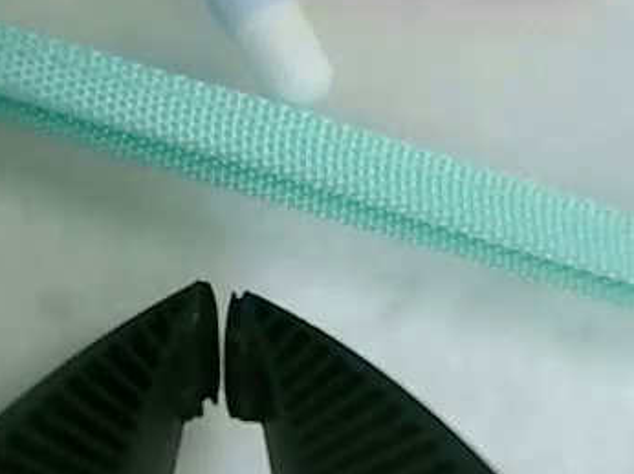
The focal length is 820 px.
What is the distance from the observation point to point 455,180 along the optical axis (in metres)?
0.139

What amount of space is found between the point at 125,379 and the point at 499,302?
0.085m

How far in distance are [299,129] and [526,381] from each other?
7.3cm

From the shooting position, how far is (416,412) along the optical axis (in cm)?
10.5

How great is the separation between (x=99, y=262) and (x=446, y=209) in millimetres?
68

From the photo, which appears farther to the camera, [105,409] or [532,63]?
[532,63]

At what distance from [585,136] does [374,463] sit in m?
0.110

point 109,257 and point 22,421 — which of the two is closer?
point 22,421

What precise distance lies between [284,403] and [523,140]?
0.095 metres

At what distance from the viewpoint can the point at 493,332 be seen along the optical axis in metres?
0.169

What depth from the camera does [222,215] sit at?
16.1cm

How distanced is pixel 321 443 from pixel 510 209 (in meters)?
0.059

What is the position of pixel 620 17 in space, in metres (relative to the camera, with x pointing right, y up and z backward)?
(0.066, 0.048, -0.183)

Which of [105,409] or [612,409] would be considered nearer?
[105,409]

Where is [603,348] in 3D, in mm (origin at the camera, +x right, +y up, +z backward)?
(58, -22, -171)

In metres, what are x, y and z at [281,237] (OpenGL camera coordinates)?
(-0.007, 0.000, -0.165)

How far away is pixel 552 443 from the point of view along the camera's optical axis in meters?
0.169

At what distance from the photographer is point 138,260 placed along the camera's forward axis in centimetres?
16.1

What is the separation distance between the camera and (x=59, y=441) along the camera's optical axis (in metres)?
0.098

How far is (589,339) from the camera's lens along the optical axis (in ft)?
0.561

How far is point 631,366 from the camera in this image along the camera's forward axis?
0.564 feet
